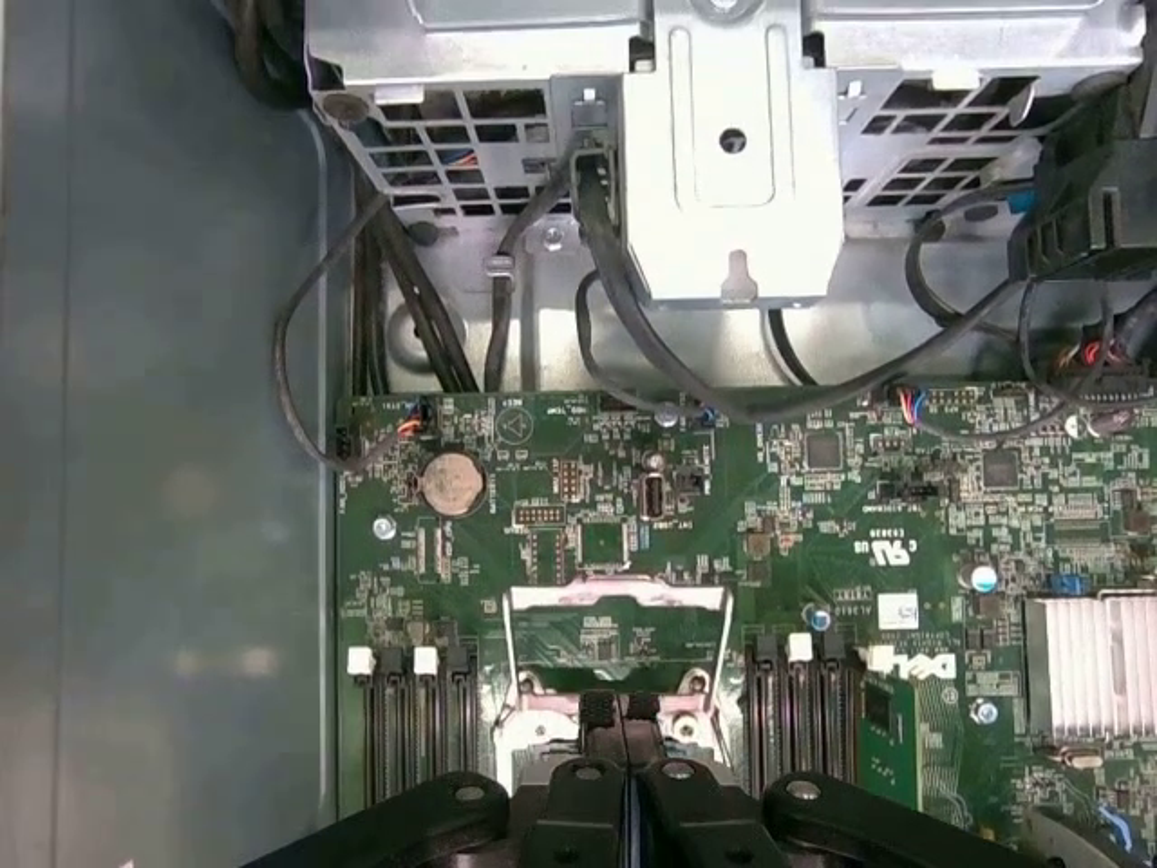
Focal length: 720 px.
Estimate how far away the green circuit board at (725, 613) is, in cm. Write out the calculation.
Actual span ≈ 22.7 cm
Endpoints: (336, 598), (1024, 626)
Span in the image = sqrt((1024 - 336)^2 + (626 - 598)^2) = 689 px
Distance = focal length * actual span / span in the image = 720 * 22.7 / 689 = 23.7 cm
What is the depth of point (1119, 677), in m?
0.222
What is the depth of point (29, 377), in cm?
11.1
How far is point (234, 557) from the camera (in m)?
0.177
